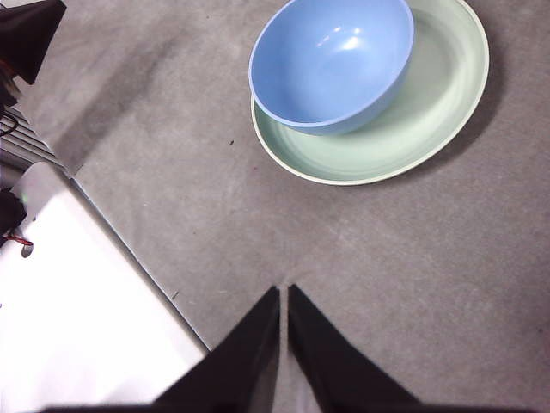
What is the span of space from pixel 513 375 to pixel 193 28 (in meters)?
0.465

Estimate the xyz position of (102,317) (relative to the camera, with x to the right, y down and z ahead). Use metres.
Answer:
(-0.175, 0.110, 0.381)

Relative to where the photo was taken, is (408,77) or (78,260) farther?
(78,260)

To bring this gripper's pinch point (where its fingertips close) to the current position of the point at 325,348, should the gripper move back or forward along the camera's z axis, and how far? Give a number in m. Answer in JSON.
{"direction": "back", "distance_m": 0.040}

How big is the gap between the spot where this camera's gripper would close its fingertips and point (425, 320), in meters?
0.188

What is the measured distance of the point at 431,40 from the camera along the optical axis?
33.7 cm

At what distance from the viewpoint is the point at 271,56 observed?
347mm

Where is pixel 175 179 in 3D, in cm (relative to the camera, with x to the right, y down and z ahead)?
(-11.1, -2.7, 40.5)

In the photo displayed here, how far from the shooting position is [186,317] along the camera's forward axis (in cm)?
34.8

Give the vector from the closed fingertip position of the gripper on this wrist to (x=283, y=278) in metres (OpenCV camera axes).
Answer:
(0.000, 0.032, 0.202)

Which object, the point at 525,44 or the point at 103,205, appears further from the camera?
the point at 103,205

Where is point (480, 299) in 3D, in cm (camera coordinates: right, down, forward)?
(13.5, 6.4, 26.5)

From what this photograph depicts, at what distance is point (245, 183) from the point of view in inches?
14.58

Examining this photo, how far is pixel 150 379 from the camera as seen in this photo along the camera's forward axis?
339 millimetres

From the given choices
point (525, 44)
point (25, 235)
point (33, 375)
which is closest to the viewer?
point (525, 44)

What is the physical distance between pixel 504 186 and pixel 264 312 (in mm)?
247

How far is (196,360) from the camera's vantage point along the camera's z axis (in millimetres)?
328

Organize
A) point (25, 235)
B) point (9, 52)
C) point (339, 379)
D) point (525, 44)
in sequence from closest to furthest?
point (339, 379), point (525, 44), point (9, 52), point (25, 235)

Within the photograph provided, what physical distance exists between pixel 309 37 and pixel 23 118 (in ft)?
1.439

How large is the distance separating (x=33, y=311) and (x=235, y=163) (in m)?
0.274

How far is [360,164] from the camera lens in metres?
0.322

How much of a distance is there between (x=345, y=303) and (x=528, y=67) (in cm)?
23.1

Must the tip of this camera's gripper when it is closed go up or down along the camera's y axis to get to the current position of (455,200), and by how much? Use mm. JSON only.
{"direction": "up", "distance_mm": 33}

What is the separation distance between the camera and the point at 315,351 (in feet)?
0.269

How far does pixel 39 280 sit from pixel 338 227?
13.40 inches

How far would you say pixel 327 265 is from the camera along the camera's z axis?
12.36 inches
